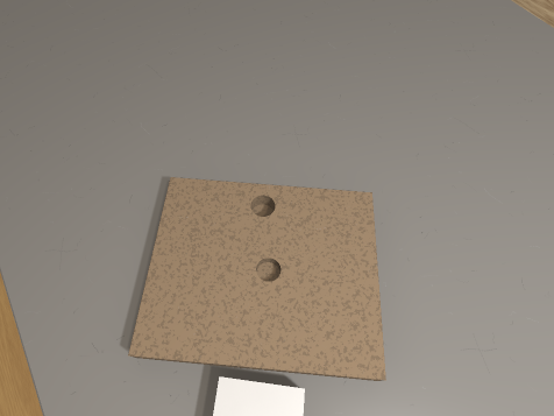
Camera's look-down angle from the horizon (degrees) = 61
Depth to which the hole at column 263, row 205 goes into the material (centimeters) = 1.6
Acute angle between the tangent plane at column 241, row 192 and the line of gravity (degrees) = 90
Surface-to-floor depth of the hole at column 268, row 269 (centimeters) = 1.0
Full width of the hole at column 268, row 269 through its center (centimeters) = 1.9
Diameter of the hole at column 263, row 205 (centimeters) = 2.1
